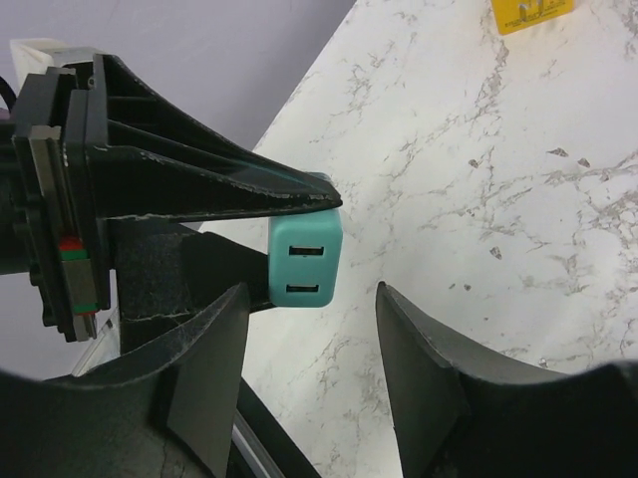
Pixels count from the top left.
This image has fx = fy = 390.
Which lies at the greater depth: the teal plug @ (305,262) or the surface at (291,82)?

surface at (291,82)

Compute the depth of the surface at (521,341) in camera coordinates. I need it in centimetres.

25.9

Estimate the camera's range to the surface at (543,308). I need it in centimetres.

26.0

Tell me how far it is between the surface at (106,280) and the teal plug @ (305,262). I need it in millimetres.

67

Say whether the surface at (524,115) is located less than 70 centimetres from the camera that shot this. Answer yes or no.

Yes.

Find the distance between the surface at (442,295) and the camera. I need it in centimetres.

30.2

